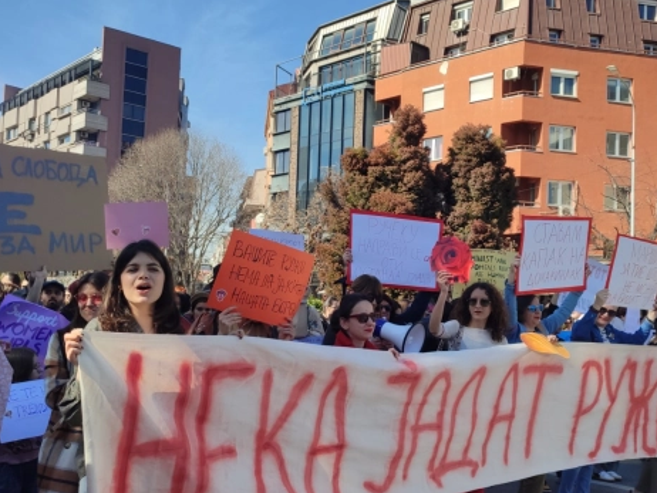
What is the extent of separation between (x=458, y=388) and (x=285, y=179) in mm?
41598

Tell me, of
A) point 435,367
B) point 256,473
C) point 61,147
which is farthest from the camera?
point 61,147

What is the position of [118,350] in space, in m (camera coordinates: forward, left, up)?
(2.85, 0.80, -0.40)

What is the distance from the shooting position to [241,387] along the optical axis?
3.19m

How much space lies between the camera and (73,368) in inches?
116

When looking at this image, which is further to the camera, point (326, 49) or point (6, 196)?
point (326, 49)

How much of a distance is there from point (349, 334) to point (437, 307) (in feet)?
2.90

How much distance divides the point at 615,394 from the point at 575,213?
26.3m

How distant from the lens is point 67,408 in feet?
9.37

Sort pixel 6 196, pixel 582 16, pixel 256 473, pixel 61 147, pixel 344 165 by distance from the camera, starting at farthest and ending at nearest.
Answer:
pixel 61 147 → pixel 582 16 → pixel 344 165 → pixel 6 196 → pixel 256 473

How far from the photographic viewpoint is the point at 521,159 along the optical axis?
32.1m

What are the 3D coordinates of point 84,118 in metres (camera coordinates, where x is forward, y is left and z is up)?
(58.60, 18.73, 9.82)

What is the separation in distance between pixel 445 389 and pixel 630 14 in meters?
34.9

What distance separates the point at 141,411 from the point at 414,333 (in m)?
2.07

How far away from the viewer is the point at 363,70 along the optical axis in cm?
4056

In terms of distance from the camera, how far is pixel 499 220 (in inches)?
1014

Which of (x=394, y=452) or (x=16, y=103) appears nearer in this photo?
(x=394, y=452)

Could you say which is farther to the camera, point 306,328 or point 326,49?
point 326,49

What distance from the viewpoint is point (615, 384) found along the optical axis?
4.94 meters

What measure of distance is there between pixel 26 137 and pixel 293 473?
230ft

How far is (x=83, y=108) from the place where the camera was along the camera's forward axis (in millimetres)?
60500

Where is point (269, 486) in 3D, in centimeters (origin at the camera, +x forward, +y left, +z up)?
(322, 26, -105)

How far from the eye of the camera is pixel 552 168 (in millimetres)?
32105
